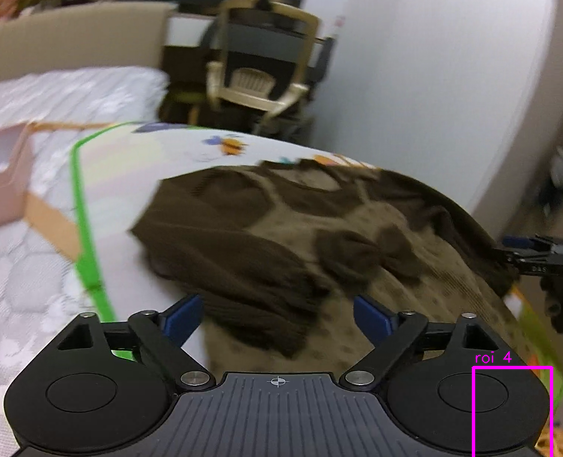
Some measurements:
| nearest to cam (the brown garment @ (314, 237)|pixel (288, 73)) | The brown garment @ (314, 237). |
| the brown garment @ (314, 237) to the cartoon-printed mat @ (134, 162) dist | 27.3 centimeters. |
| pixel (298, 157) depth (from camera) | 48.7 centimeters. |
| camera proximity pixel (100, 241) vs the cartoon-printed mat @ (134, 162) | Pixel (100, 241). |
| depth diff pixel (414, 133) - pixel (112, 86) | 28.2 centimeters. |
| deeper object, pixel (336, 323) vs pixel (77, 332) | Pixel (336, 323). |
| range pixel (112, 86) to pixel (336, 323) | 90.9 centimeters. |
